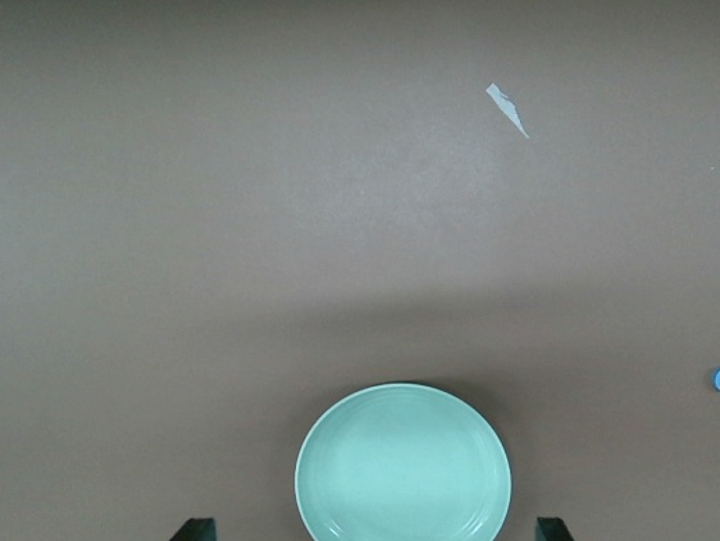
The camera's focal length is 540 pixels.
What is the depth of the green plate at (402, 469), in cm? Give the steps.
Real size ≈ 19.6 cm
Edges: (307, 436), (497, 531)
Apparent size = √((497 − 307)² + (531 − 436)²) = 212 px
Distance from the camera = focal length × real size ÷ apparent size = 540 × 19.6 ÷ 212 = 49.9 cm
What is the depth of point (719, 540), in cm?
51.9
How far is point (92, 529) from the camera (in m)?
0.53
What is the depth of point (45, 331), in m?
0.50
